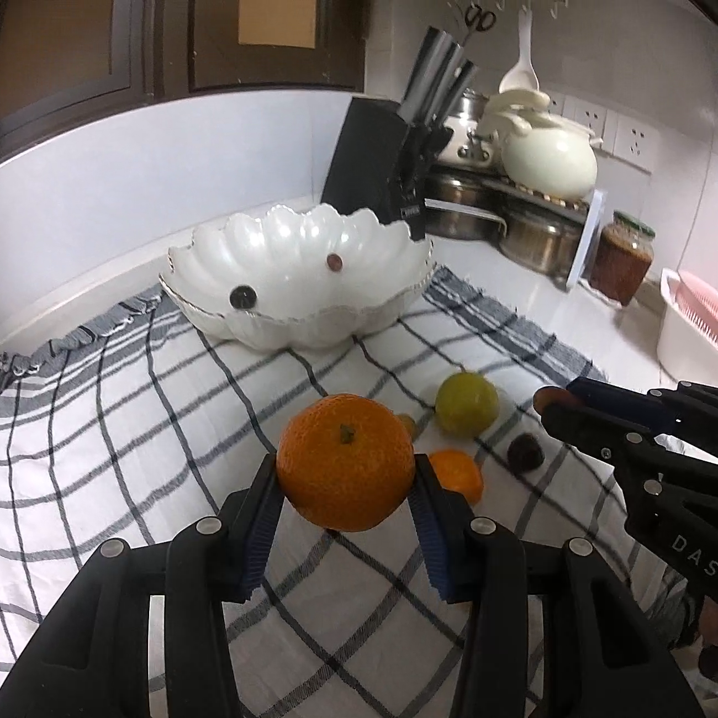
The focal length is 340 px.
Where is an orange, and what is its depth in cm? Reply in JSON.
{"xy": [344, 457], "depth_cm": 9.4}
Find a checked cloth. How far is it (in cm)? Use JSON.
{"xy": [126, 429], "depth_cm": 23.7}
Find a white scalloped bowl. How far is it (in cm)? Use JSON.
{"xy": [273, 253], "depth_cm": 42.2}
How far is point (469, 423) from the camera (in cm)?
22.2
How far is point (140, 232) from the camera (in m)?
0.356
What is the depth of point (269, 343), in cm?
26.9
